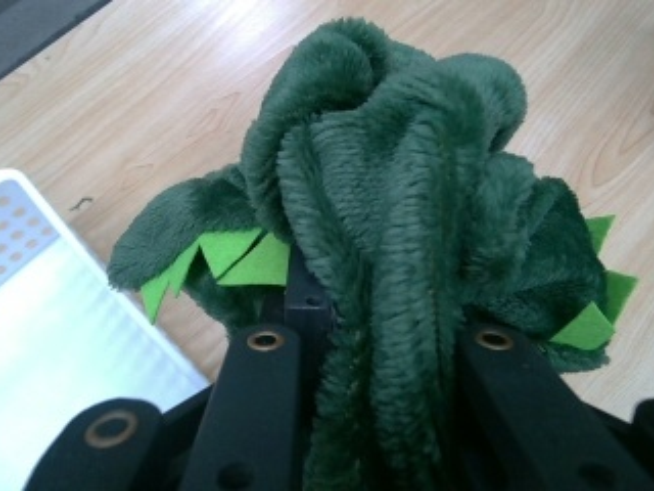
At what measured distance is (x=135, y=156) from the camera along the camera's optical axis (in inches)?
14.46

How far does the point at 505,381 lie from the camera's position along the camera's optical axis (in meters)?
0.064

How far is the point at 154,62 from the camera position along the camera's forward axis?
1.333 ft

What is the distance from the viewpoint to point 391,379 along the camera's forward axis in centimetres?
6.7

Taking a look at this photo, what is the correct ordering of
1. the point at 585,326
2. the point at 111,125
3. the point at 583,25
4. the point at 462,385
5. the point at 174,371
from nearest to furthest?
the point at 462,385 < the point at 585,326 < the point at 174,371 < the point at 111,125 < the point at 583,25

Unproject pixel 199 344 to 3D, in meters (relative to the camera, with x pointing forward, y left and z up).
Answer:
(0.306, 0.089, -0.069)

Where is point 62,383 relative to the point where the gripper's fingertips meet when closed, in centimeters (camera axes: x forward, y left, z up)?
(18.4, 18.8, -8.8)

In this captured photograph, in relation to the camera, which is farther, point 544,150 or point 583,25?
point 583,25

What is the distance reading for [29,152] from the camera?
1.223 ft

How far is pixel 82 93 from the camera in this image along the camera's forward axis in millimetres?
395

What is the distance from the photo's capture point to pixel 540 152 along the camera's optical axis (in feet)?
1.171

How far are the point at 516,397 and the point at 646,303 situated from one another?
0.316 m

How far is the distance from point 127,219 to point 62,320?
0.088 metres

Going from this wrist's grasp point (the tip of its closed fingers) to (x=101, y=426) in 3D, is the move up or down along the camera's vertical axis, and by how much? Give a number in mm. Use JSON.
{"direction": "down", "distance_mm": 17}

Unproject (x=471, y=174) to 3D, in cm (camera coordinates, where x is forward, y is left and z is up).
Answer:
(8.2, -2.6, 1.3)

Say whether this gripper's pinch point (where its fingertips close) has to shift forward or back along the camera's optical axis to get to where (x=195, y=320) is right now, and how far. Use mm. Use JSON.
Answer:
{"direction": "forward", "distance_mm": 199}

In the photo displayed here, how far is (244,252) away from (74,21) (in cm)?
151.7

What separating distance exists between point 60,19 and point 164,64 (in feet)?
3.853

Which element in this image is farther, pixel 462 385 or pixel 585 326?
pixel 585 326

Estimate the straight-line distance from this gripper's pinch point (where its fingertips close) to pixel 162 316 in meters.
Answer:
0.240

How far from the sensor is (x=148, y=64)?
40.6cm

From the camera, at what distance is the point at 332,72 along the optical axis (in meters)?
0.083

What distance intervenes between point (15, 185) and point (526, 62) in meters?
0.411

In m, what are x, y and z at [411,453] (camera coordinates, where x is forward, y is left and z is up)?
(0.067, -0.013, -0.031)

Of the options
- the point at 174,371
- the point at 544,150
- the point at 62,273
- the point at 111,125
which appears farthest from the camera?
the point at 111,125

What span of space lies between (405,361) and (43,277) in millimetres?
344
